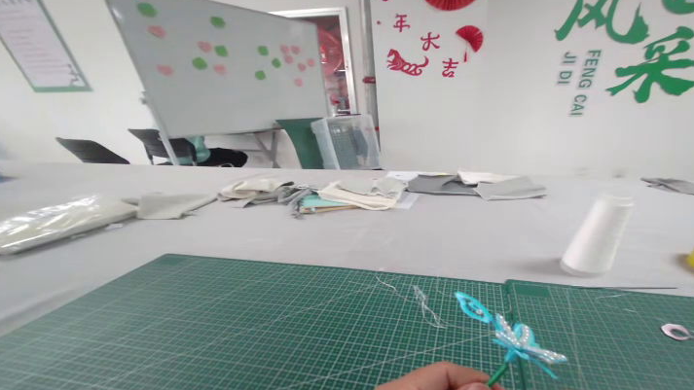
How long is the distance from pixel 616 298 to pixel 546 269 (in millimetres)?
106

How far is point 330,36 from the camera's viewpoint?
3210mm

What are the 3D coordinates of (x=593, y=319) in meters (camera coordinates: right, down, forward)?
(0.310, 0.208, 0.308)

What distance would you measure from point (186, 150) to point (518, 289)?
4037 mm

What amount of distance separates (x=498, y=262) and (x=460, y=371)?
361mm

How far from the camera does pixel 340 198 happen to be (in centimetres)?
84.7

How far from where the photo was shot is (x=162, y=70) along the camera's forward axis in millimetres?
2118

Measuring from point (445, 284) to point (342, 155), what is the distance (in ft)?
8.533

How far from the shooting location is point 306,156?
2717 mm

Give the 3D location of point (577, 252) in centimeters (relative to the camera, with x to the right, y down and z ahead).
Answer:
(35.8, 11.6, 40.0)

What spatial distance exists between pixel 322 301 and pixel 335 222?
32.9 cm

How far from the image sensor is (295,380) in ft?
0.987

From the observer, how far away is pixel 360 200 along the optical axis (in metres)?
0.827

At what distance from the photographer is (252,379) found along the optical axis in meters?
0.313

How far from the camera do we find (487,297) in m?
0.378

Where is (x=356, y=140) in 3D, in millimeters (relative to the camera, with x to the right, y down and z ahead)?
(113, -668, 2940)

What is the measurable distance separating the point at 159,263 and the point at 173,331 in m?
0.249

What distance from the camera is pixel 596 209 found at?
0.367m
